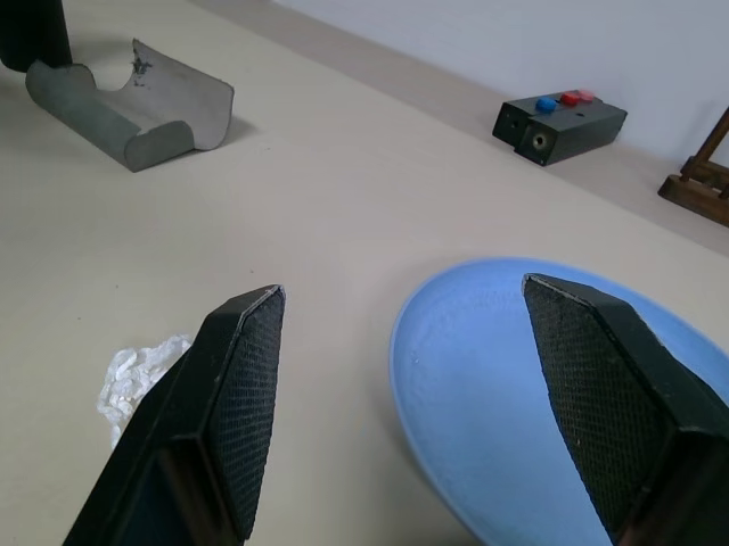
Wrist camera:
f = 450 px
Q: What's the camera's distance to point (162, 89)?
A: 412 millimetres
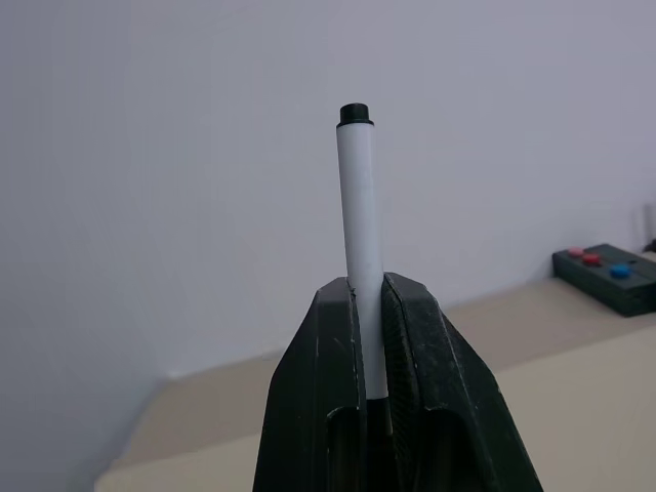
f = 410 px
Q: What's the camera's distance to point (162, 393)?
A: 601 millimetres
